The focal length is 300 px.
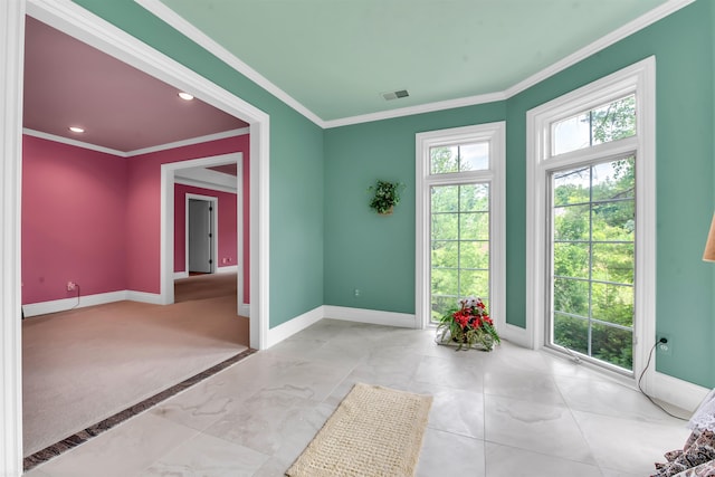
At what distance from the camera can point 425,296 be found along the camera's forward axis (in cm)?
374

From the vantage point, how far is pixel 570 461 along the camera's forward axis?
1553 mm

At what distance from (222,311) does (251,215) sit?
2325 millimetres

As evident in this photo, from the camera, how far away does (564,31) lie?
238cm

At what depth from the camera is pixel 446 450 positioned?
64.5 inches

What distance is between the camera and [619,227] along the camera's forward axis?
2.52 m

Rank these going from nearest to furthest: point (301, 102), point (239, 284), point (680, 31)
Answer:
point (680, 31), point (301, 102), point (239, 284)

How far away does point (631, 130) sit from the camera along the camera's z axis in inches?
93.7

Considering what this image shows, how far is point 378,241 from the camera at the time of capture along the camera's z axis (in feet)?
13.0

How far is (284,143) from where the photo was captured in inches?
134

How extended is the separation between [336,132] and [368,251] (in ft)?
5.54

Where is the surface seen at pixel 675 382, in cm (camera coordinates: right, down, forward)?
(219, 99, 210)

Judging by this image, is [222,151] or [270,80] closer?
[270,80]

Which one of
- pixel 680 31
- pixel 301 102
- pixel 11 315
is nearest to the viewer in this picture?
pixel 11 315

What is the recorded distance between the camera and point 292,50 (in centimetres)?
260

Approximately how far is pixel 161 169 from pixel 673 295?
21.0 ft

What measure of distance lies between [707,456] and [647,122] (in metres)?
2.11

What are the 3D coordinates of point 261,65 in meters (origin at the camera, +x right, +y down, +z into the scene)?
(-0.88, -1.60, 2.81)

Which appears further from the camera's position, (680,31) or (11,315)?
(680,31)

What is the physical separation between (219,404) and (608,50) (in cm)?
398

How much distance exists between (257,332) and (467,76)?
10.8 ft

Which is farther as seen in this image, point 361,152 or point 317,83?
point 361,152

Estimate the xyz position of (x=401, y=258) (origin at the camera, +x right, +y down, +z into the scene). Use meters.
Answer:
(0.56, 0.25, 3.84)
